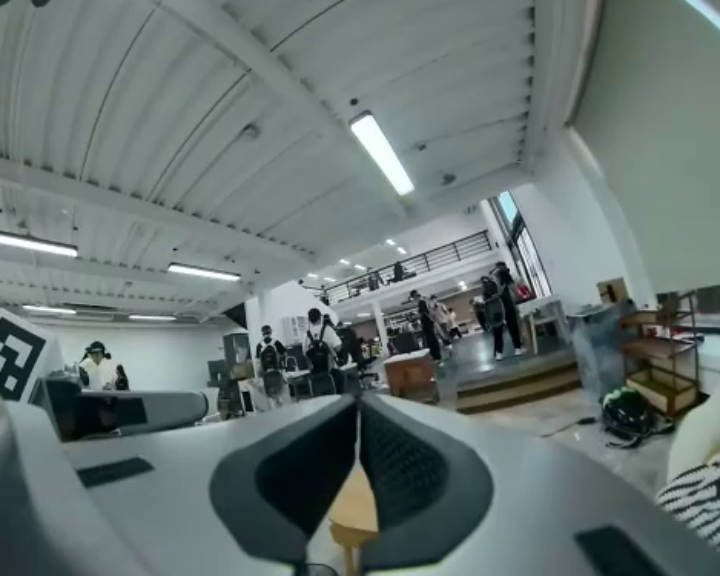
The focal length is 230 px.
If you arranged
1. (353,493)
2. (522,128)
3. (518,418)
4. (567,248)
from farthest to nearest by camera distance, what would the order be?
(567,248) → (522,128) → (518,418) → (353,493)

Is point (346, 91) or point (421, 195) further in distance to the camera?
point (421, 195)

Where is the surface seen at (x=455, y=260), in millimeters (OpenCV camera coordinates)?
(2302, -663, 5365)

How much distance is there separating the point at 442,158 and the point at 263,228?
2477 mm

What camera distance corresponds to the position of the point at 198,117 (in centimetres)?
127.7

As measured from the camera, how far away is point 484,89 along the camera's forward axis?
5.078 feet

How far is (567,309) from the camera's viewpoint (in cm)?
267.3

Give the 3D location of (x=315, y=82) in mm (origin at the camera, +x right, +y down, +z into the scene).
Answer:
(-318, -1472, 1318)

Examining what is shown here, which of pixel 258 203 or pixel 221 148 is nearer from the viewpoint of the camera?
pixel 221 148

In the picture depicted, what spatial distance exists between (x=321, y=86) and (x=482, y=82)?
1388 millimetres

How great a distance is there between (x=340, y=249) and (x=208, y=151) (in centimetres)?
265.6

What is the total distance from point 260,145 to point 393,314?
485.4cm

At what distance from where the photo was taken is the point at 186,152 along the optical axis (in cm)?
152.5

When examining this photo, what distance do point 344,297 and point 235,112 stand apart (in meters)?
4.830

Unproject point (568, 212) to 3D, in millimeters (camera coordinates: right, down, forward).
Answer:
(2445, -870, 2104)

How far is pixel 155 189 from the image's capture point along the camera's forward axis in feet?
5.710

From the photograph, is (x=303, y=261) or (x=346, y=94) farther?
(x=303, y=261)

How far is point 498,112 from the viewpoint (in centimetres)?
182.1

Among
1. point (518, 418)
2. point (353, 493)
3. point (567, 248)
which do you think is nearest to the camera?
point (353, 493)

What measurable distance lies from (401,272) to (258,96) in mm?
4765

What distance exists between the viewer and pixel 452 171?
106.69 inches

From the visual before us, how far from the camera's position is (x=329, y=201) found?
2823mm

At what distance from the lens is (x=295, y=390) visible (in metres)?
3.992
